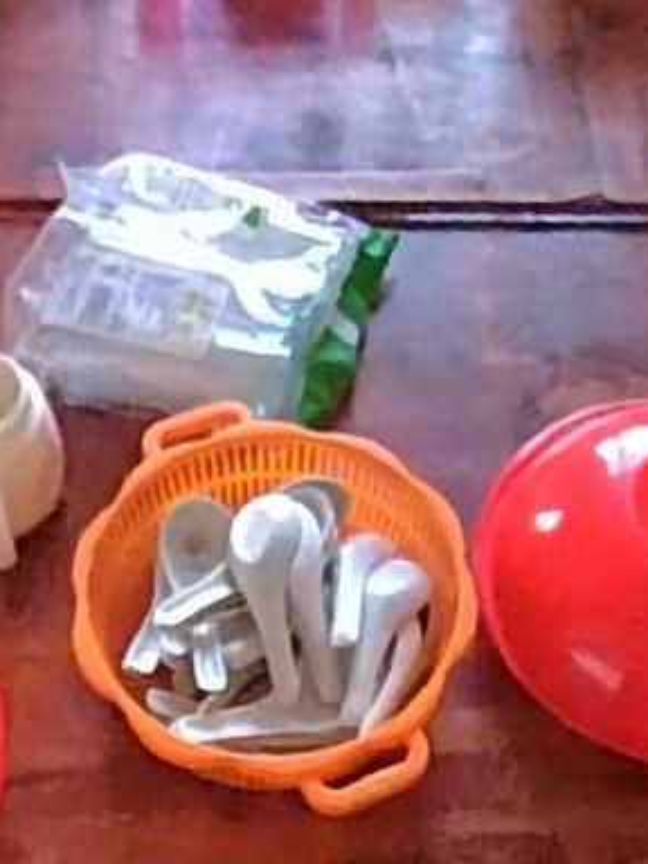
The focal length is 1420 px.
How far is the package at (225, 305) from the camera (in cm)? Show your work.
Endpoints: (20, 258), (360, 362)
Real span ≈ 24.0 cm
Span in the image = √((360 − 20)² + (362 − 258)²) = 356 px
Distance from the camera = focal length × real span / span in the image = 1420 × 24.0 / 356 = 95.7 cm
